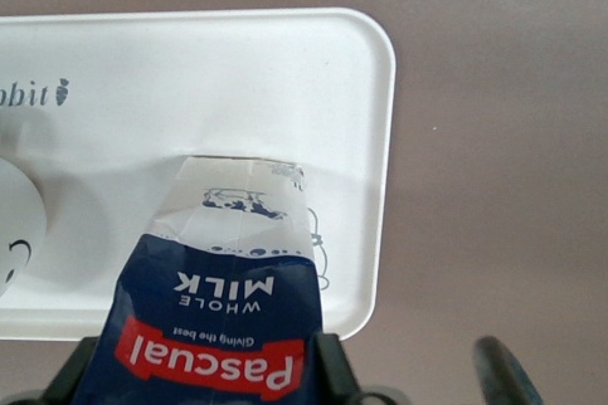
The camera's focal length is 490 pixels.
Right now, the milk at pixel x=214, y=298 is 1.1in from the gripper tips.
